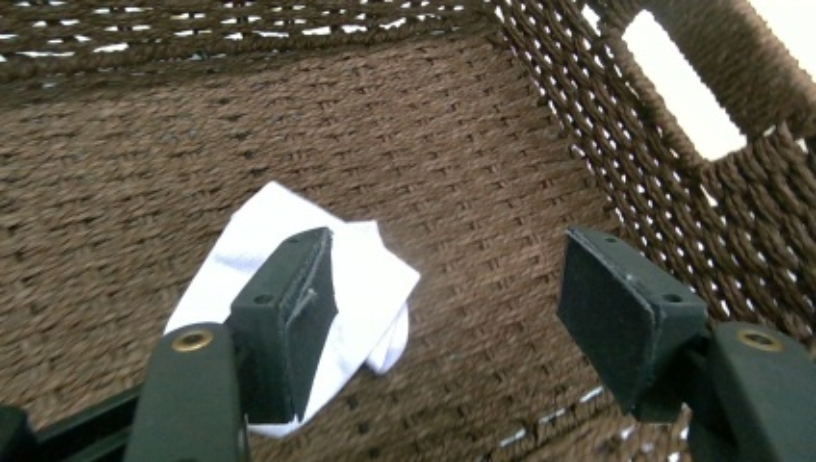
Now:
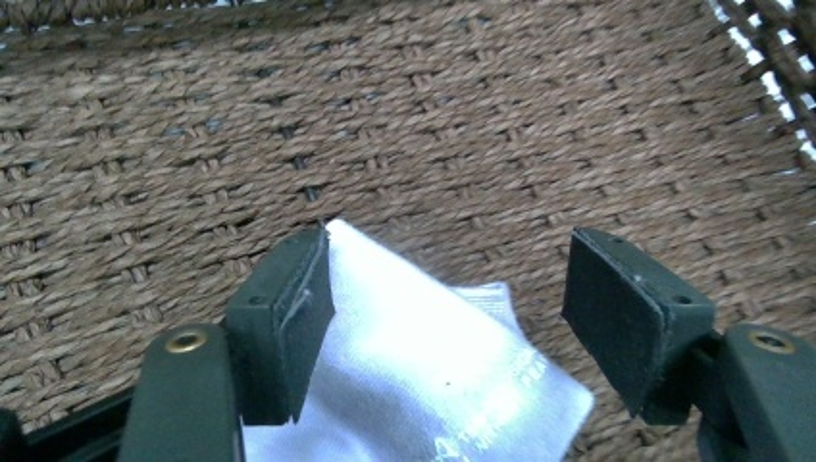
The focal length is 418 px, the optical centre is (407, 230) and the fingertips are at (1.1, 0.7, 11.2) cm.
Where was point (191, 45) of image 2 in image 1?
[177, 83]
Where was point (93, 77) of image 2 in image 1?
[115, 103]
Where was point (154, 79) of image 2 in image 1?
[154, 105]
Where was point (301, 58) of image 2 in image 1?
[249, 92]
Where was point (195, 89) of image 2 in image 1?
[181, 111]
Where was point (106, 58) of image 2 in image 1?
[123, 92]
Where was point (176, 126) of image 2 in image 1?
[169, 133]
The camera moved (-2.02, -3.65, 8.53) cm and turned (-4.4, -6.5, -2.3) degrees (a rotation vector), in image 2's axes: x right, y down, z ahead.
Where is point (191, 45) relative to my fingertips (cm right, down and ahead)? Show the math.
Match in image 1: (177, 83)
Lens distortion: small
Corrected for the turn = (177, 83) rotated by (4.4, 6.5, 2.3) degrees = (236, 47)
Disparity in x = 236 − 191 = 45 px
Pixels from centre = 236 − 407 = -171 px
Depth = (focal length × move right − pixels from centre × move ahead) / disparity = (418 × (-2.02) − (-171) × 8.53) / 45 = (-844.36 − (-1458.63)) / 45 = 614.27 / 45 = 13.7 cm
Right of the camera = (x − centre x) × depth / focal length = (191 − 407) × 13.7 / 418 = -7.1 cm
Down from the camera = (y − centre y) × depth / focal length = (45 − 230) × 13.7 / 418 = -6.1 cm
Offset = (right, down, depth) − fingertips = (-7.1, -6.1, 13.7) − (1.1, 0.7, 11.2) = (-8.2, -6.8, 2.5) cm
Between the fingers? no
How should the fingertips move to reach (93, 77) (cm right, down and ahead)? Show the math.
Match in image 1: (115, 103)
Lens distortion: small
Corrected for the turn = (115, 103) rotated by (4.4, 6.5, 2.3) degrees = (180, 67)
Disparity in x = 180 − 93 = 87 px
Pixels from centre = 180 − 407 = -227 px
Depth = (focal length × move right − pixels from centre × move ahead) / disparity = (418 × (-2.02) − (-227) × 8.53) / 87 = (-844.36 − (-1936.31)) / 87 = 1091.95 / 87 = 12.6 cm
Right of the camera = (x − centre x) × depth / focal length = (93 − 407) × 12.6 / 418 = -9.5 cm
Down from the camera = (y − centre y) × depth / focal length = (77 − 230) × 12.6 / 418 = -4.6 cm
Offset = (right, down, depth) − fingertips = (-9.5, -4.6, 12.6) − (1.1, 0.7, 11.2) = (-10.6, -5.3, 1.4) cm
Between the fingers? no
